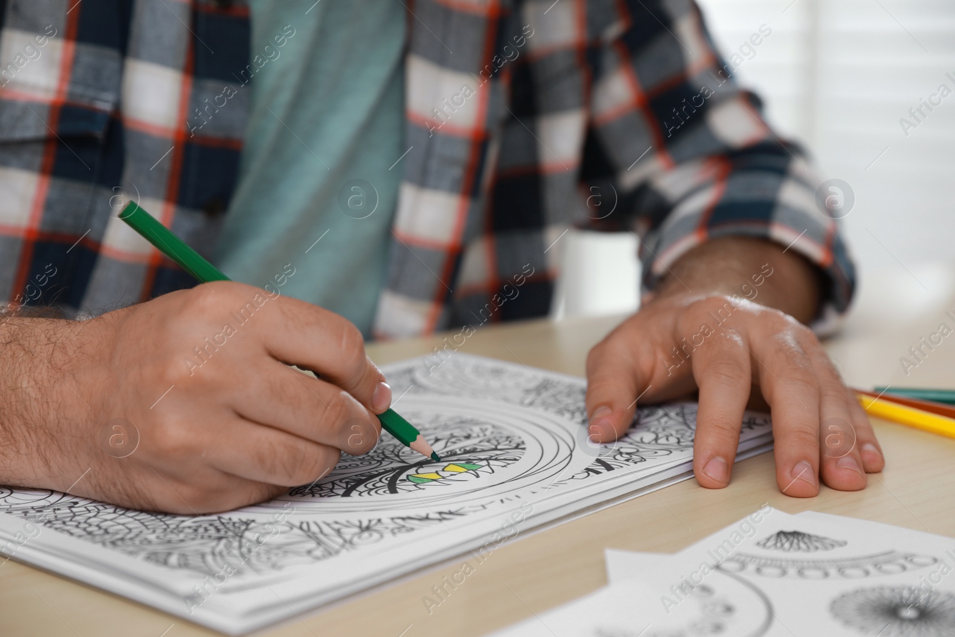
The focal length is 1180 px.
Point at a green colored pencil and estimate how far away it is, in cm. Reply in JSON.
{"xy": [214, 273], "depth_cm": 46.1}
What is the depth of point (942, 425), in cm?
50.9
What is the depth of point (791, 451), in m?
0.46
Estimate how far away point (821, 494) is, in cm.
45.0
